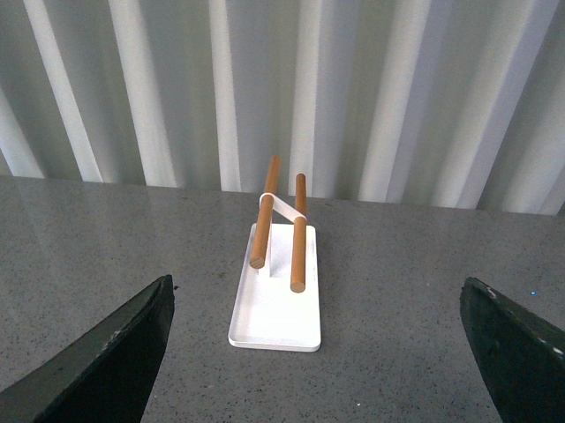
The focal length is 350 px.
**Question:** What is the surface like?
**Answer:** A dark grey, speckled floor or tabletop.

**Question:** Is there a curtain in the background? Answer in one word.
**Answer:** Yes

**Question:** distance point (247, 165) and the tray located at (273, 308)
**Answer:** about 32.3 cm

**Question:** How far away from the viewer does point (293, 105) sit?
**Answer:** about 62.8 cm

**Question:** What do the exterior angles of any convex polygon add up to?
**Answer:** They add up to 360 degrees, taking one at each vertex.

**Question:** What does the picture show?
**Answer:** Two brown rods joined by a white piece stand over a flat white base on a dark grey surface, with a pale pleated curtain behind and dark gripper fingers at the sides.

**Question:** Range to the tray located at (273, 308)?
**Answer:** about 45.5 cm

